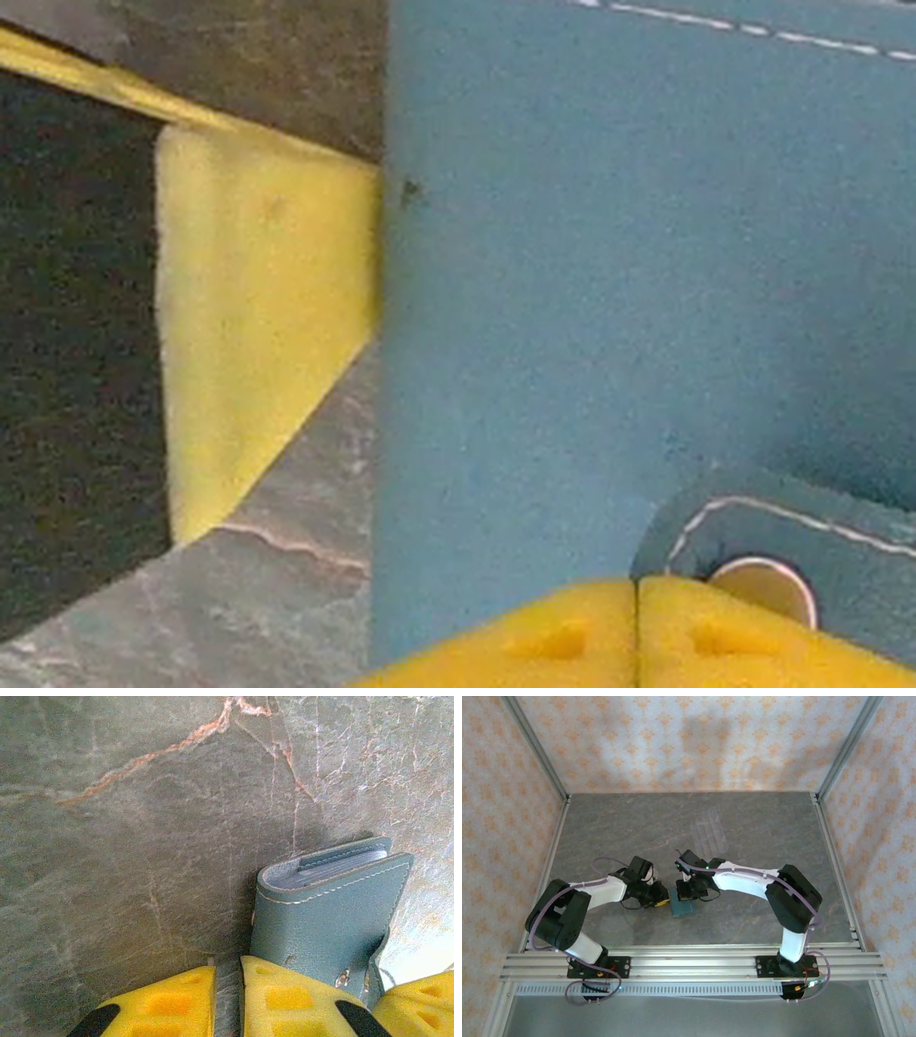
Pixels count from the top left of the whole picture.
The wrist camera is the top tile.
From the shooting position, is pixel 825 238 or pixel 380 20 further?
pixel 380 20

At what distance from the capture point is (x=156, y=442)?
10.3 centimetres

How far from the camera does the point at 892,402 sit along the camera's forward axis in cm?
9.5

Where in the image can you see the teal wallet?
[723,292]

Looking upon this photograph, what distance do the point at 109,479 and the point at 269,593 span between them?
0.075 m

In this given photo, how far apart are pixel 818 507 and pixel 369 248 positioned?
5.3cm

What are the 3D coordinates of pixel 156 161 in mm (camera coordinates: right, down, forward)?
(-23, -14, 96)

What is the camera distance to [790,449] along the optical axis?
0.331 feet

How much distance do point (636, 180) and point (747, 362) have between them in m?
0.018

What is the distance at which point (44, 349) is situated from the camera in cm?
9.6

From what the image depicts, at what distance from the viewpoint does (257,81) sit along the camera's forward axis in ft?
0.474

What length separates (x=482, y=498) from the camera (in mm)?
122

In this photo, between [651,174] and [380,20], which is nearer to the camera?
[651,174]

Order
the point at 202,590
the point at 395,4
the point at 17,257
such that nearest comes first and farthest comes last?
1. the point at 17,257
2. the point at 395,4
3. the point at 202,590

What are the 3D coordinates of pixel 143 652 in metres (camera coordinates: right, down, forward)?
(-0.045, 0.044, 0.193)

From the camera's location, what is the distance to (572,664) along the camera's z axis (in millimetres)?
80

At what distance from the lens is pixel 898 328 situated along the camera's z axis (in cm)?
9.3

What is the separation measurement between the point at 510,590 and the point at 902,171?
2.27 inches
